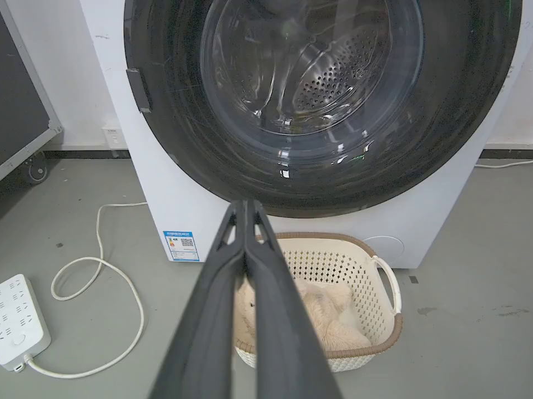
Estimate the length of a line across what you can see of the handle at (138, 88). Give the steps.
Actual size ≈ 6.1 cm
Endpoints: (131, 68), (147, 112)
Apparent size = √((147 - 131)² + (112 - 68)²) = 47 px
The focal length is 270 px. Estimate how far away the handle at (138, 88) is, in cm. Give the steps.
Depth = focal length × actual size / apparent size = 270 × 6.1 / 47 = 35.0 cm
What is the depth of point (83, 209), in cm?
92.4
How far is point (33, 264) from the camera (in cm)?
75.3
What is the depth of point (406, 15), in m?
0.345
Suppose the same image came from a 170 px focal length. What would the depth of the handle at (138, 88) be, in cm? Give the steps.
Depth = focal length × actual size / apparent size = 170 × 6.1 / 47 = 22.1 cm
